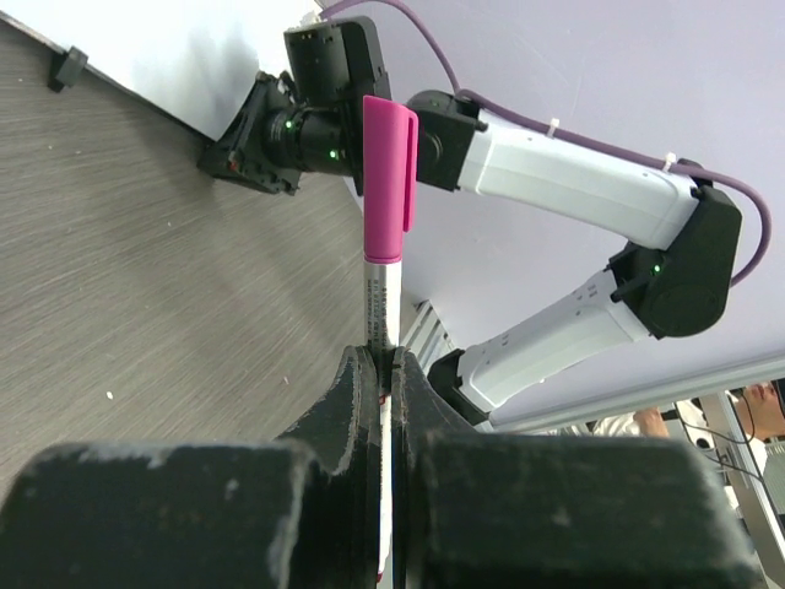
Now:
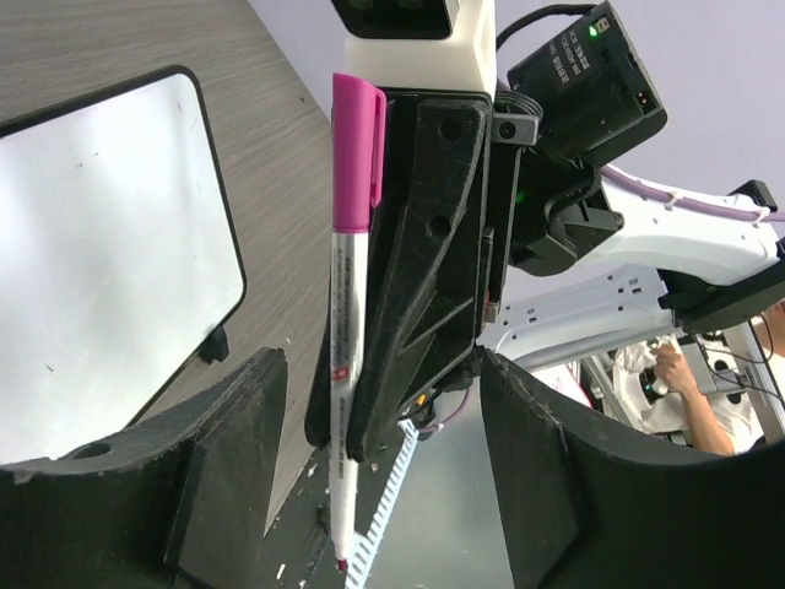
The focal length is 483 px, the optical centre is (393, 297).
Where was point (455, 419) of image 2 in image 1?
hidden
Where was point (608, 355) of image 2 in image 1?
[587, 425]
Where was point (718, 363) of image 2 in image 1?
[700, 441]
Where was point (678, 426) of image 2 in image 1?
hidden
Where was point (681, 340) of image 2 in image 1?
[664, 416]
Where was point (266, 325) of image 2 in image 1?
[266, 362]
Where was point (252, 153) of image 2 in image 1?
hidden
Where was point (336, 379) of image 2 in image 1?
moved
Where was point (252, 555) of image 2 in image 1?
on the gripper
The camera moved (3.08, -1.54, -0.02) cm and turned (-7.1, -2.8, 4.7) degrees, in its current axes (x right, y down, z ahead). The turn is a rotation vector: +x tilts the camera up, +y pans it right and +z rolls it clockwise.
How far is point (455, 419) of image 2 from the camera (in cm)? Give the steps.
Same point in image 1: hidden, so can't triangulate
Estimated depth ≈ 73.4 cm
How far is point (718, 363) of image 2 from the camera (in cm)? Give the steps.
Same point in image 1: (700, 441)
Lens distortion: small
With the camera's turn undone = (700, 441) rotated by (7.1, 2.8, -4.7) degrees = (734, 355)
Parallax in x = 734 − 718 = 16 px
Pixels from centre = 734 − 393 = 341 px
Depth = (focal length × move right − pixels from centre × move ahead) / parallax = (483 × 3.08 − 341 × (-0.02)) / 16 = (1487.64 − (-6.82)) / 16 = 1494.46 / 16 = 93.4 cm
